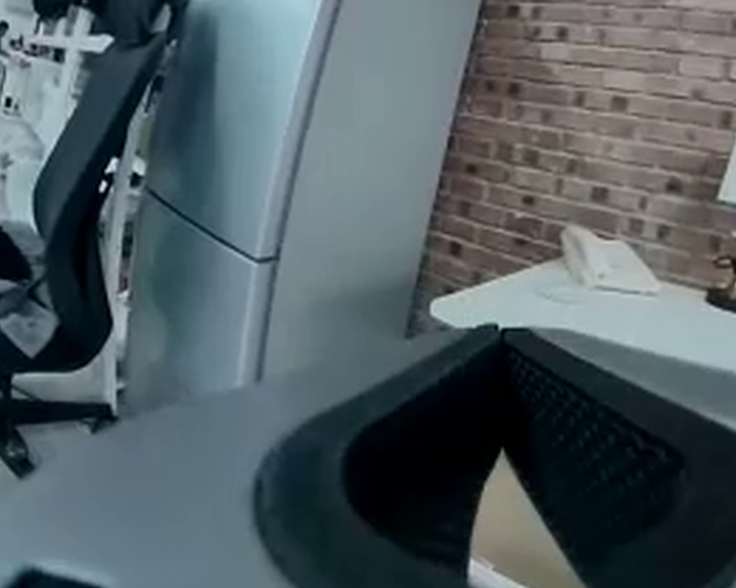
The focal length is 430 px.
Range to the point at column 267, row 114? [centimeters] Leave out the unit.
69.8
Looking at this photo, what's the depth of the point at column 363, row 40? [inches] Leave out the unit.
28.0
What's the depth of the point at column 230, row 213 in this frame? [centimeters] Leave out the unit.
78.3
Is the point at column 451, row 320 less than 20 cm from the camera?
no
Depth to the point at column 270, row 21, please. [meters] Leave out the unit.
0.679
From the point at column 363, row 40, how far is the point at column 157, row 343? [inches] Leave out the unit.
31.9
